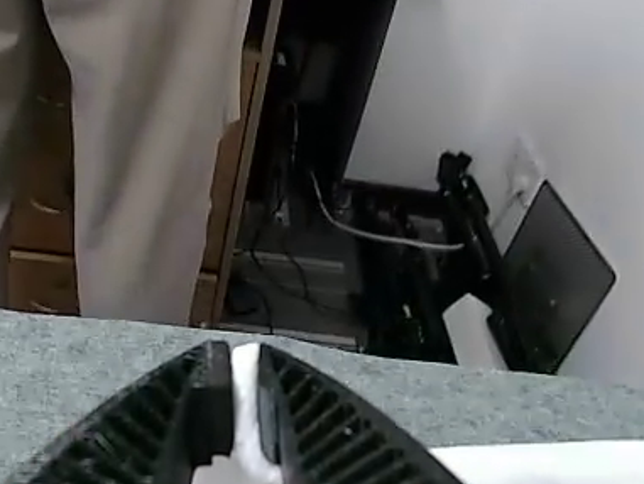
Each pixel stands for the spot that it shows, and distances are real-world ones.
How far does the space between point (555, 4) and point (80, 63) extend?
67.3 centimetres

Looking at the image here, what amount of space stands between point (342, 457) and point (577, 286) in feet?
3.215

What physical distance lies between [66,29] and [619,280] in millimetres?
706

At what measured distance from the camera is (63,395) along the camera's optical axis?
1.286 feet

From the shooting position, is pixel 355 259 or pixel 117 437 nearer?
pixel 117 437

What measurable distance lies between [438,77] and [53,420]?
1.001 meters

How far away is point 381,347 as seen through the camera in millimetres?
1195

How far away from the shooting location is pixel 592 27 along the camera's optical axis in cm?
99.9

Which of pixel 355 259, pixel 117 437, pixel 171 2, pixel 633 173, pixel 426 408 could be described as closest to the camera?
pixel 117 437

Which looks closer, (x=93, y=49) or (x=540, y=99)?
(x=93, y=49)

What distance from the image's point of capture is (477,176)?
1289 mm

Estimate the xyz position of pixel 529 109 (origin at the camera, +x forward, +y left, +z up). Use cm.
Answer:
(114.1, -30.1, 19.3)

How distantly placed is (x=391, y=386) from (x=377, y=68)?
0.893m

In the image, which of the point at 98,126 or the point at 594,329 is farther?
the point at 594,329

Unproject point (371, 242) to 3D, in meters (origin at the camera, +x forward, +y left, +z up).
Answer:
(1.337, -0.084, -0.001)

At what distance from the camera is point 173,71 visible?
69.2 cm

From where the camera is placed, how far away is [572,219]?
1037 millimetres

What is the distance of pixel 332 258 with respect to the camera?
1369 millimetres

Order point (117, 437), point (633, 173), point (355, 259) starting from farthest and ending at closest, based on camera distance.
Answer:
point (355, 259), point (633, 173), point (117, 437)

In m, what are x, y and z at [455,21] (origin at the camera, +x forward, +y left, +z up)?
(1.200, -0.205, 0.340)

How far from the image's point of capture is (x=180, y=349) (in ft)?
1.411

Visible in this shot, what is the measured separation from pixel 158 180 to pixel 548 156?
599mm

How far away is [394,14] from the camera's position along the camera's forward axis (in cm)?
123.3
